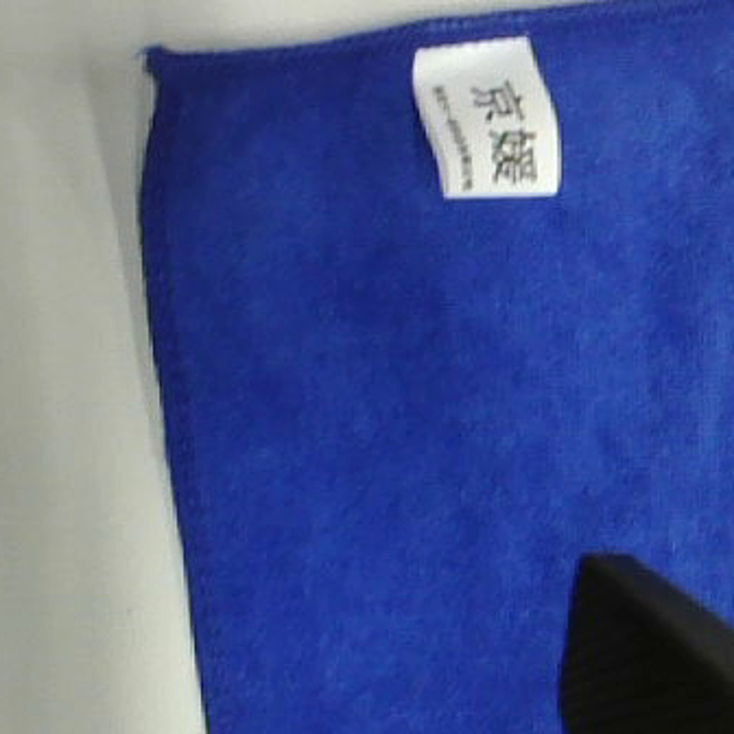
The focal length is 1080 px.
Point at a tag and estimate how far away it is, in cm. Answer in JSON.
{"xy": [486, 119], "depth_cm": 21.3}
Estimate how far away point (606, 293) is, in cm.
23.8
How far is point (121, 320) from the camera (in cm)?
21.4
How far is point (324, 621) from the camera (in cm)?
22.9
